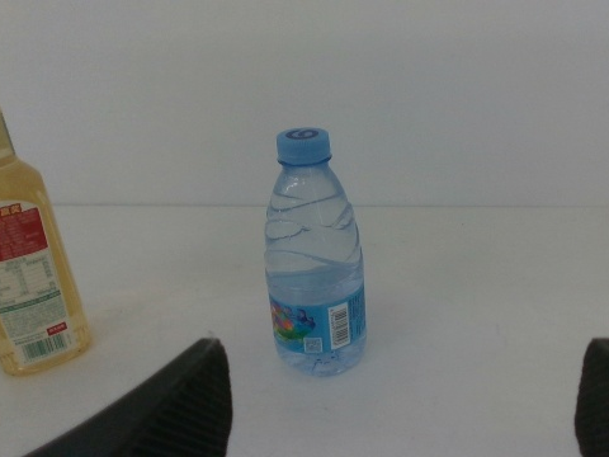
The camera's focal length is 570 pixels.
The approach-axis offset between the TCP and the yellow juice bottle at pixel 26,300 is 23.9 cm.
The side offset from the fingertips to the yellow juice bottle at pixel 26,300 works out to 23.7 cm left.
